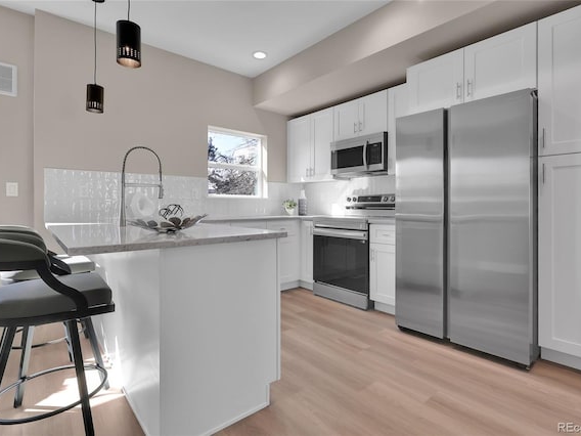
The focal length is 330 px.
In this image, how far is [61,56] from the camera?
10.1 feet

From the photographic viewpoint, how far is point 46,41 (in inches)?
118

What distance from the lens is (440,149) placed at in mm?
2533

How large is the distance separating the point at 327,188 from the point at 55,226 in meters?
3.14

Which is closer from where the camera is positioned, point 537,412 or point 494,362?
point 537,412

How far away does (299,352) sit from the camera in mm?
2398

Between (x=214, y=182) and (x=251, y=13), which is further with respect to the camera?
(x=214, y=182)

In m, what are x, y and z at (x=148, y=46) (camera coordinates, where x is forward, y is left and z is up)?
(3.55, 1.51, 1.83)

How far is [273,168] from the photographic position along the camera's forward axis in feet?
15.3

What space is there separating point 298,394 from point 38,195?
9.25 feet

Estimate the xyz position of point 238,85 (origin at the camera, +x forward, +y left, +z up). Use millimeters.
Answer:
(4287, 666, 1713)

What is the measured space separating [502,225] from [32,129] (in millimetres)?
3947

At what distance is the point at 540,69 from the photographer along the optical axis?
2.19 metres

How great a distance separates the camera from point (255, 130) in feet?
14.7

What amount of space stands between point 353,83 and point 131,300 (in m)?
3.03

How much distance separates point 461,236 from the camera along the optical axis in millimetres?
2416

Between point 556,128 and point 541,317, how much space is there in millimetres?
1263

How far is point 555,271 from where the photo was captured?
2.14 m

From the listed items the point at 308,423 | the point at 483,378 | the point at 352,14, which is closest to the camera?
the point at 308,423

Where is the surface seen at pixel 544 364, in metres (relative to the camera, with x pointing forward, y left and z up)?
(2.20, -1.72, -0.99)

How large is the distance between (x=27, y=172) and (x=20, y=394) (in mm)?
2080

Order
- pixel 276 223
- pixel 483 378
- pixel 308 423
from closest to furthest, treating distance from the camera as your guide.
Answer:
1. pixel 308 423
2. pixel 483 378
3. pixel 276 223

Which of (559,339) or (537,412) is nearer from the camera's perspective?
(537,412)
